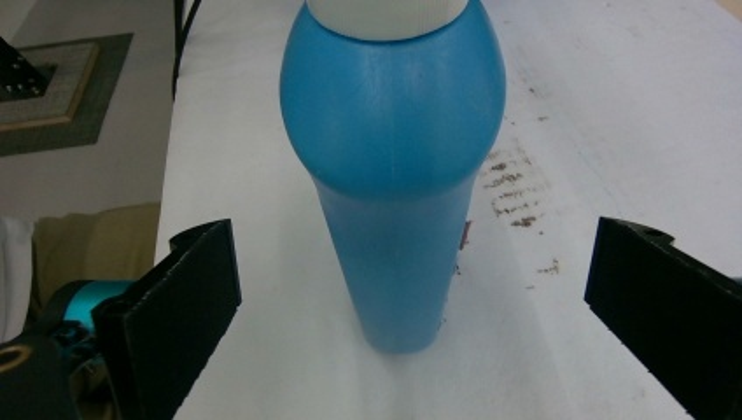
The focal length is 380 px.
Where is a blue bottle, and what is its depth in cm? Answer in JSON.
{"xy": [392, 100], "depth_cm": 6.9}
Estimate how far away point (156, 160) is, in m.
1.094
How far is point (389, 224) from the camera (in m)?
0.087
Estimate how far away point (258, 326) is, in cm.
21.4
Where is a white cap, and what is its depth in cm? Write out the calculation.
Pixel: (364, 20)
Endpoints: (317, 20), (452, 20)
Apparent span = 452 - 317 = 135 px
True span ≈ 2.4 cm
Depth = focal length · true span / apparent span = 380 · 2.4 / 135 = 6.8 cm
